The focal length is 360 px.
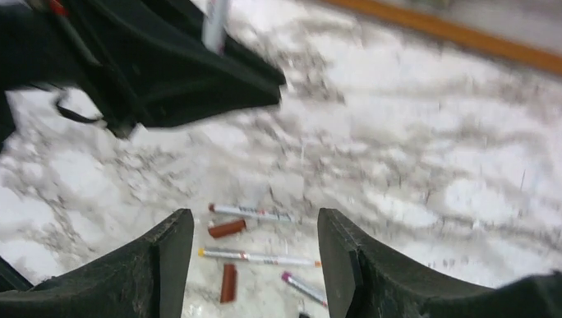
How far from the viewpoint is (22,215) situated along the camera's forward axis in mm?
457

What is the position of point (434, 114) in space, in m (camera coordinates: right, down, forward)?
(0.169, -0.049, 0.397)

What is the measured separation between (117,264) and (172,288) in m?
0.032

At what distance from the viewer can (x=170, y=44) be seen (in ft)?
0.597

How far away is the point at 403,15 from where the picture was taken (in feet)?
1.380

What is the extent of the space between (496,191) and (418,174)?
0.075 meters

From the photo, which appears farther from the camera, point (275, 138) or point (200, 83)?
point (275, 138)

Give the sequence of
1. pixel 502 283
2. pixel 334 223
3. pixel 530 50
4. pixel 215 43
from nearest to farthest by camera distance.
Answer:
pixel 334 223 → pixel 215 43 → pixel 502 283 → pixel 530 50

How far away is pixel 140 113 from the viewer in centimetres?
21.3

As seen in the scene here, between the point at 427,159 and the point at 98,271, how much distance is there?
363mm

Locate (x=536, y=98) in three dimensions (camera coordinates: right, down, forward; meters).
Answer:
(0.270, -0.064, 0.382)

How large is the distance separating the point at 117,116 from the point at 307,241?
0.238m

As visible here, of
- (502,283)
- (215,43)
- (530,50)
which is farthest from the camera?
(530,50)

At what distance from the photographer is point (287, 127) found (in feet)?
1.395

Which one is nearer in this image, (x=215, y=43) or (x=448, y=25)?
(x=215, y=43)

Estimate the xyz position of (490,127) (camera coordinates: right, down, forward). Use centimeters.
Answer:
(22.1, -3.3, 38.0)

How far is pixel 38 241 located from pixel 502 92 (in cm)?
58.0

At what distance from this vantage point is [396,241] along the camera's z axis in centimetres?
36.0

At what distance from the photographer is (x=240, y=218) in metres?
0.392

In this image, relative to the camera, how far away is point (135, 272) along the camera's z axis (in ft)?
0.268

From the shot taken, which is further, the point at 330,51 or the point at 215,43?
the point at 330,51

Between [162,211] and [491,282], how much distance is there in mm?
355

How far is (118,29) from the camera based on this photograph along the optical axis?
0.176m
